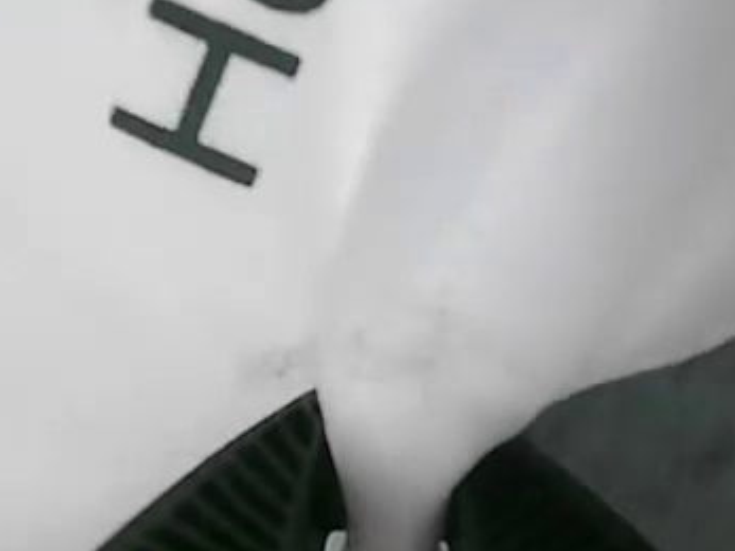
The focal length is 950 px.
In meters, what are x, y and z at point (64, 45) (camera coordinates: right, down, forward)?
(-0.039, -0.030, 0.127)

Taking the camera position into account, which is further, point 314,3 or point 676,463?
point 676,463

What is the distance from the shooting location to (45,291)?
13.8 centimetres

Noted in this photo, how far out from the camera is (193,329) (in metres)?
0.140

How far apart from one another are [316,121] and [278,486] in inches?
1.97

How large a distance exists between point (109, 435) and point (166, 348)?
0.052 ft

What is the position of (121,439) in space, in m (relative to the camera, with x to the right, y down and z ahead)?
(-0.036, 0.024, 0.145)

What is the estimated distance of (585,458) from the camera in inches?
6.70

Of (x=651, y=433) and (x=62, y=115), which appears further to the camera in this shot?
(x=651, y=433)

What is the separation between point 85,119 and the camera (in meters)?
0.130

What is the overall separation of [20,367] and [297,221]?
0.146 ft

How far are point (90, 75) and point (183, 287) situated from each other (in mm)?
31

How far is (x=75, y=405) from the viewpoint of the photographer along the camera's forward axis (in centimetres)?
14.3

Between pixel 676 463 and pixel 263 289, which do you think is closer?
pixel 263 289

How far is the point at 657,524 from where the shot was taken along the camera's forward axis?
0.584 feet

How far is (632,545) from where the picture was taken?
9.7 cm

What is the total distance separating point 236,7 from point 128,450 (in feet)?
0.217

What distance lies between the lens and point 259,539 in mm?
102

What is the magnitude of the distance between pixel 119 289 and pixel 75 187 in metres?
0.015

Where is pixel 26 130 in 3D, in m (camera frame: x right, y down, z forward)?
(-0.045, -0.019, 0.130)

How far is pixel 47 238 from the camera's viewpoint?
135mm
